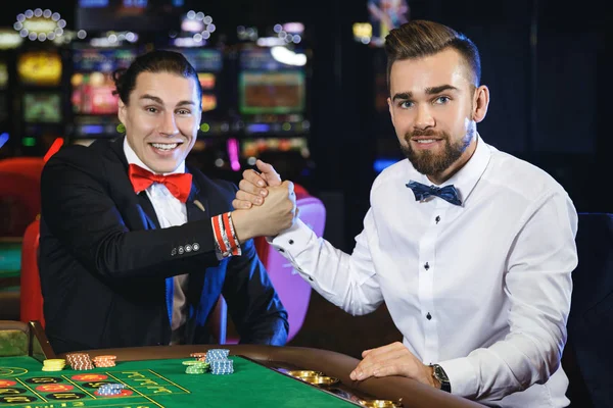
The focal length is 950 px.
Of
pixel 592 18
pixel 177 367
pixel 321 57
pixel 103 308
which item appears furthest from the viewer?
pixel 321 57

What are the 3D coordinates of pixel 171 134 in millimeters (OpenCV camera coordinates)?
(-396, -204, 2789)

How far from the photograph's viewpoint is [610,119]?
22.4ft

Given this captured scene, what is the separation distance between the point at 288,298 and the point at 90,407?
2.03 m

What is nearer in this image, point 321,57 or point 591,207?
point 591,207

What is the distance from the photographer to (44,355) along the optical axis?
1989 millimetres

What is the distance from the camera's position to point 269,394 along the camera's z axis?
1.73 m

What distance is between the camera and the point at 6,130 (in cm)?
796

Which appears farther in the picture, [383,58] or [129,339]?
[383,58]

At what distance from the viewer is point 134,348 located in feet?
6.98

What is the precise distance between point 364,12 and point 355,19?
0.11m

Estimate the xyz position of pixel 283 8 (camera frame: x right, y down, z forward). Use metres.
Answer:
(-0.21, -1.82, 8.88)

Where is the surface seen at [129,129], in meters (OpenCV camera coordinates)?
(-0.53, -0.22, 2.84)

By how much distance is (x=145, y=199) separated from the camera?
278 cm

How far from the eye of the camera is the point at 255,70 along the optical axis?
320 inches

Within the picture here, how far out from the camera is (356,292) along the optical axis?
251 centimetres

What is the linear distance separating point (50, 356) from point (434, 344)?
0.90 metres

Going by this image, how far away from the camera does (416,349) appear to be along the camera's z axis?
2.37 meters

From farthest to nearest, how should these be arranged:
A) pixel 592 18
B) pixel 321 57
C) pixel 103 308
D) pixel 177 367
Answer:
pixel 321 57, pixel 592 18, pixel 103 308, pixel 177 367

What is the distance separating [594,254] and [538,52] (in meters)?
5.00

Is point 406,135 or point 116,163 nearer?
point 406,135

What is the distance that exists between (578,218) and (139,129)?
50.0 inches

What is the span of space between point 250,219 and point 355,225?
18.6 ft
